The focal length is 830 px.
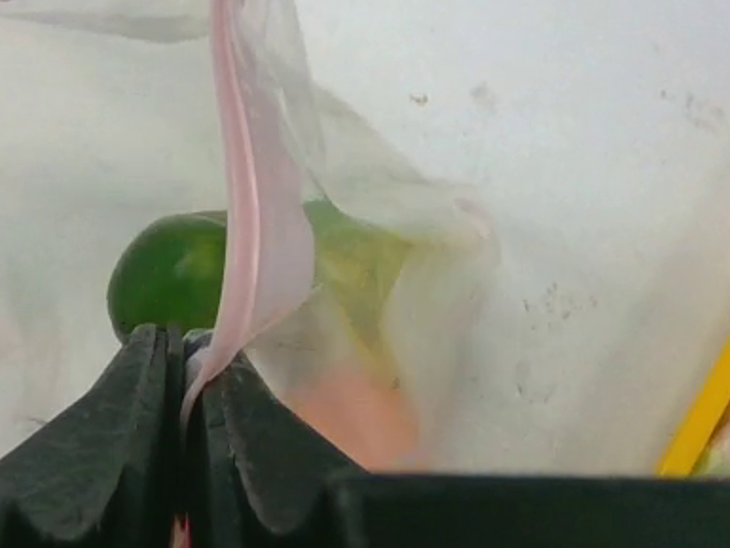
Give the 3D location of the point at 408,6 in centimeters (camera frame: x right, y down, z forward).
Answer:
(2.7, -17.7, 55.5)

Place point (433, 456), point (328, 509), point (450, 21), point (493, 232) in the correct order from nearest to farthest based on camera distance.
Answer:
1. point (328, 509)
2. point (433, 456)
3. point (493, 232)
4. point (450, 21)

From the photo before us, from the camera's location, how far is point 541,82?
0.530 meters

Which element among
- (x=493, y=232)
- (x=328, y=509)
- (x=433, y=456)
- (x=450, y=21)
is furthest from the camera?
(x=450, y=21)

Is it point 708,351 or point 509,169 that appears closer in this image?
point 708,351

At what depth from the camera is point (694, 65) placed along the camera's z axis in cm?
52.7

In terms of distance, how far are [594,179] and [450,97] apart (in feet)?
0.321

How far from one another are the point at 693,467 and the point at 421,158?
223 mm

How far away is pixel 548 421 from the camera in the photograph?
46.6 centimetres

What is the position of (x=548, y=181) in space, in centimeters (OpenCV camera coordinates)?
(10.4, -5.5, 50.9)

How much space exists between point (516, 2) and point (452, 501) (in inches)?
21.80

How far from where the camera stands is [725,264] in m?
0.487

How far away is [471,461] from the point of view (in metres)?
0.462

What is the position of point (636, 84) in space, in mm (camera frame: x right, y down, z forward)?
(157, -113, 525)

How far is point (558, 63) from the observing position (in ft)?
1.748

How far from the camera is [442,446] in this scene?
18.27 inches

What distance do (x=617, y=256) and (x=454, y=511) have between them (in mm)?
477

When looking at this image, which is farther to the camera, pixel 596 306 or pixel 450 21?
pixel 450 21

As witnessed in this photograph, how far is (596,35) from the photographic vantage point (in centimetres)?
53.7

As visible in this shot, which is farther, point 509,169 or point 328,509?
point 509,169

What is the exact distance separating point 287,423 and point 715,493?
0.208 ft

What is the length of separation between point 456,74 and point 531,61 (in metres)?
0.046

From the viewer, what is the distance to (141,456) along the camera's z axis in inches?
3.34
